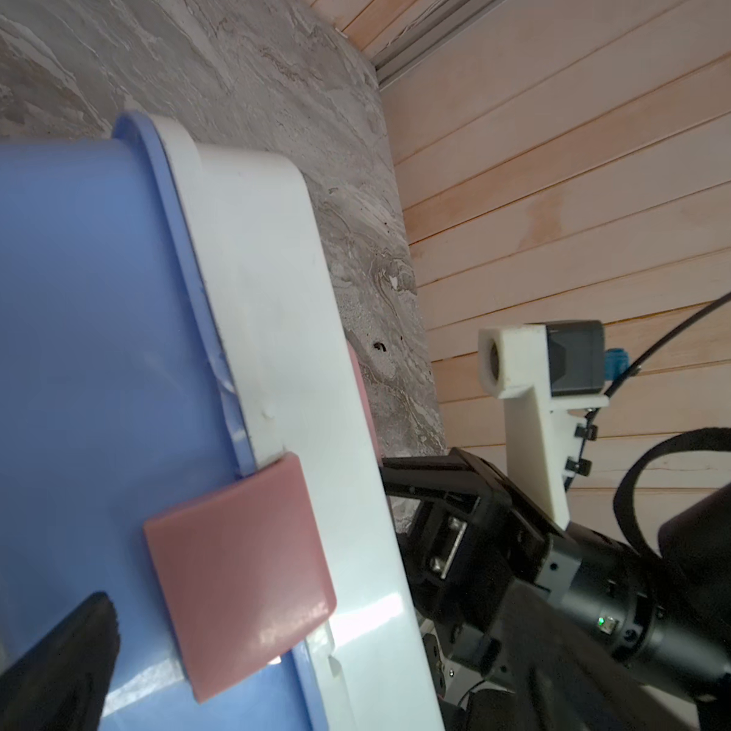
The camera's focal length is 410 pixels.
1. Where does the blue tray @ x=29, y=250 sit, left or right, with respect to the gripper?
left
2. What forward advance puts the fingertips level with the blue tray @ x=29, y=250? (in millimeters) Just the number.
45
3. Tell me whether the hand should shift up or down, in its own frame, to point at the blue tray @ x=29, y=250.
up
